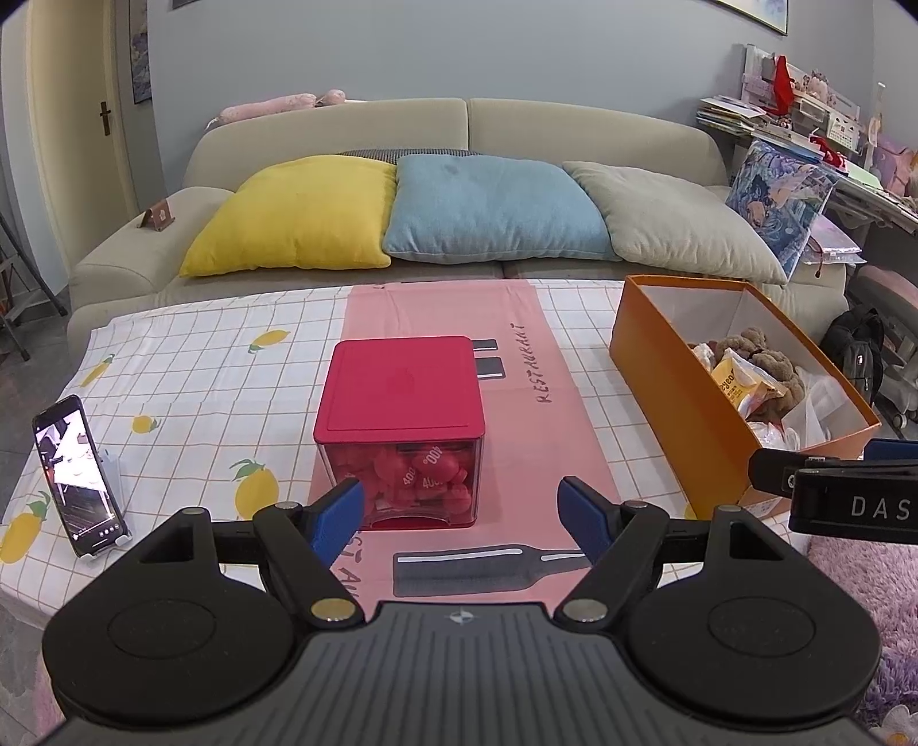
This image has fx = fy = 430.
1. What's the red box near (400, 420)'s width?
11.9cm
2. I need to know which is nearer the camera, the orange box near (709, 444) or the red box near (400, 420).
The red box
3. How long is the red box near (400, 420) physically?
16.6cm
